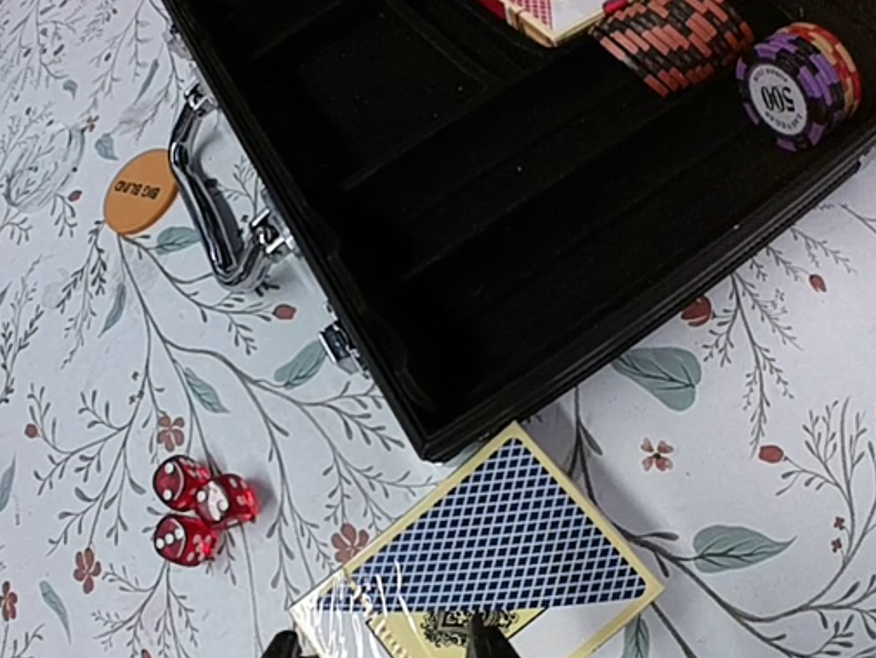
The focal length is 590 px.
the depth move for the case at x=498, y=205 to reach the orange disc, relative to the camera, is farther
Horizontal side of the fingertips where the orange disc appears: left
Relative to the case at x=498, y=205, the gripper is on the left.
